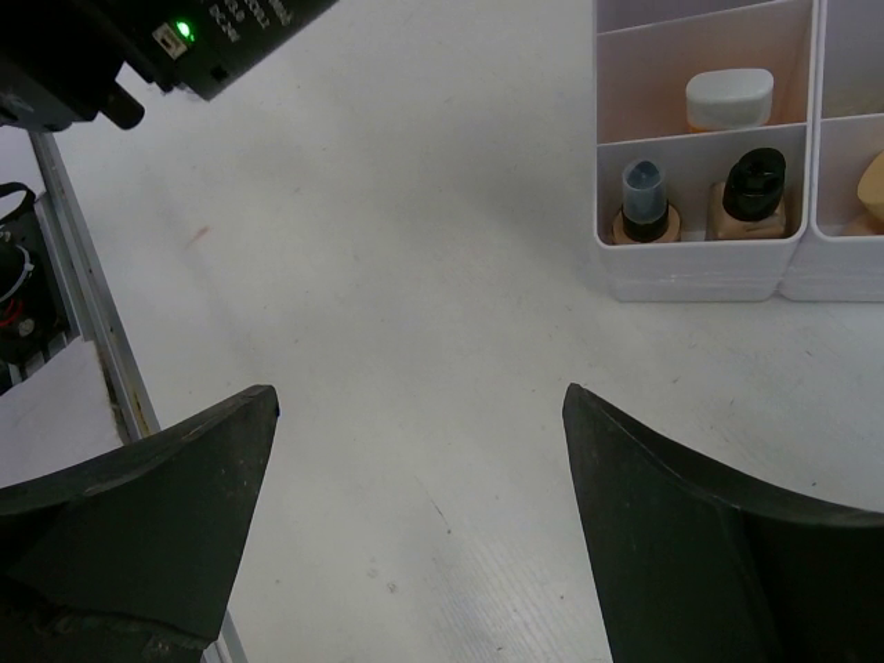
The grey-capped beige bottle at <644, 200>, left or right of the fingertips, and how much? In inches, please.
right 4.0 inches

In which lateral direction, left or right, does the box at <691, 276> sit relative to the gripper?
right

How far ahead, along the approach direction, is the grey-capped beige bottle at <644, 200> from the gripper fingers? In inches, please.
about 5.1 inches

If the end effector travels 4 inches straight along where it's pointed, does it stop short of the box at <691, 276>? Reply YES or NO.
YES

